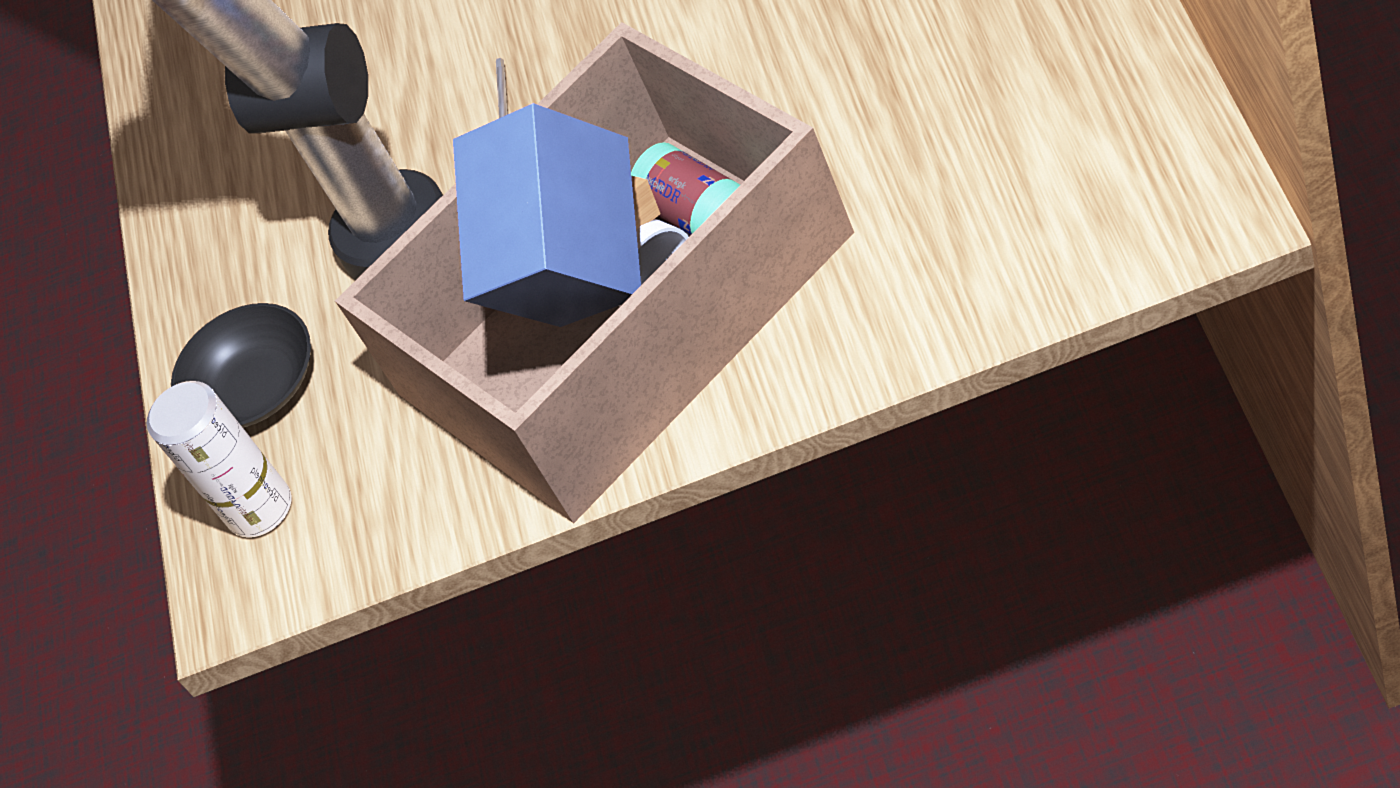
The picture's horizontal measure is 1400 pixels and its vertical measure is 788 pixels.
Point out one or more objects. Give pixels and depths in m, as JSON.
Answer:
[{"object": "box", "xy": [546, 216], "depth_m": 1.671}, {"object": "can", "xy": [219, 458], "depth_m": 1.749}]

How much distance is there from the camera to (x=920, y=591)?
2433mm

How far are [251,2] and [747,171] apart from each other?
39.4 centimetres

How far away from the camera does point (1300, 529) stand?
7.709 ft

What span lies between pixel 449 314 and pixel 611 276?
0.187 m

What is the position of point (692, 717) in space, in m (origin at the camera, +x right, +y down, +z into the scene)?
(-0.007, 0.315, 2.428)

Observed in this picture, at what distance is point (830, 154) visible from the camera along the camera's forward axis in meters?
1.874

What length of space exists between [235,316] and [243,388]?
5.9 cm

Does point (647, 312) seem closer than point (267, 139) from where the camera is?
Yes

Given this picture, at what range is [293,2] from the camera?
84.73 inches

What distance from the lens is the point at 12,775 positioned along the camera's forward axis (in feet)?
8.630

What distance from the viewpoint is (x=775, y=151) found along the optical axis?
1.728 m

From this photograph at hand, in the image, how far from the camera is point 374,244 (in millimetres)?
1911

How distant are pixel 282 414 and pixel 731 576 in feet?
2.395

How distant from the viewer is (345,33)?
1792 mm

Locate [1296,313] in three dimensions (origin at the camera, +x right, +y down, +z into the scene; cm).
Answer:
(45.0, -6.1, 188.0)

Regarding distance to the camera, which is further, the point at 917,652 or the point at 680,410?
the point at 917,652
